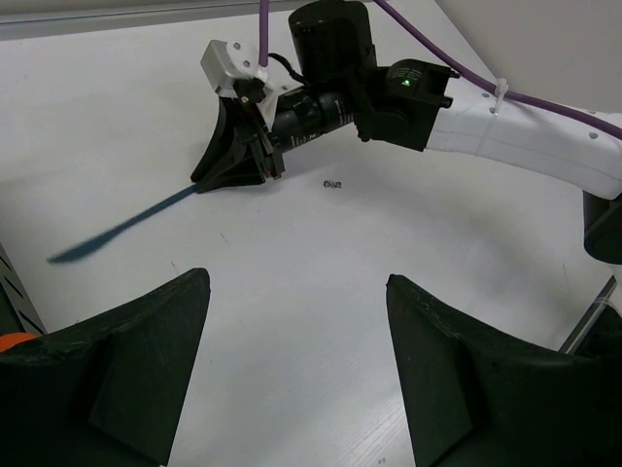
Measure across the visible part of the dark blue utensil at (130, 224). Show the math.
Actual span ≈ 15.6 cm
Edges: (56, 263), (195, 192)
Apparent span = √((195 - 56)² + (263 - 192)²) = 156 px
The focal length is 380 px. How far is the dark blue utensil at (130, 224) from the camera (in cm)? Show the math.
Distance from the camera = focal length · actual span / apparent span = 380 · 15.6 / 156 = 38.0 cm
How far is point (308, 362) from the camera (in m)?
0.415
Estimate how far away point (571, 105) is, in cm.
75.6
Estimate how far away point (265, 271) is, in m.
0.438
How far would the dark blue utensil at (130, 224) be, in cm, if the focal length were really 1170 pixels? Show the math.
Distance from the camera = focal length · actual span / apparent span = 1170 · 15.6 / 156 = 117.0 cm
